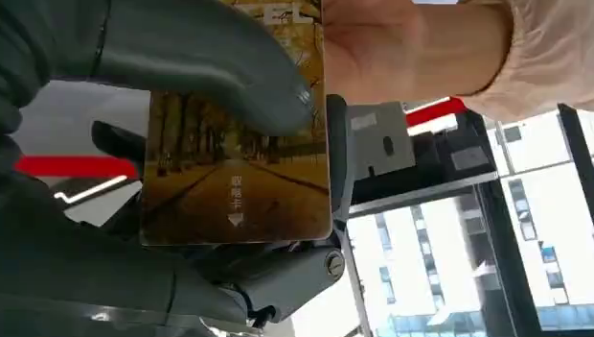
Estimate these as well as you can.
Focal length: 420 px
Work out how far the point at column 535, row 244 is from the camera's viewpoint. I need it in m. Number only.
2.64
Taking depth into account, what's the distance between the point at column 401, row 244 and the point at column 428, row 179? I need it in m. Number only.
2.52
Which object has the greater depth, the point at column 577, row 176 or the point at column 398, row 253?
point at column 398, row 253
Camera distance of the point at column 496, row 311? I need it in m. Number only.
2.86
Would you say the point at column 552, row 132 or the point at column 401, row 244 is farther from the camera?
point at column 401, row 244
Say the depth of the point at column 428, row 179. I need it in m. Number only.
0.86
